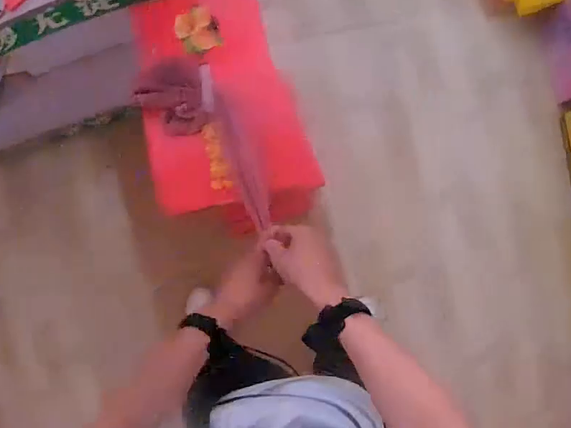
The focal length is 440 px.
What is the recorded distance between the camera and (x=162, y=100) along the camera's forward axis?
74.2 cm

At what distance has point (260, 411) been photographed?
468 millimetres

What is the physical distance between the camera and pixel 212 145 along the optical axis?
0.736 metres

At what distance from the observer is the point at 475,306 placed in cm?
162.6

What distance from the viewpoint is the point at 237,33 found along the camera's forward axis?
29.88 inches

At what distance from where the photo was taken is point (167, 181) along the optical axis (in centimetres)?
73.1

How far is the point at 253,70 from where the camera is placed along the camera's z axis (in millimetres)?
759

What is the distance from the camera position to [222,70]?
0.745m

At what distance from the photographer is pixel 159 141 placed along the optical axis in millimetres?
737
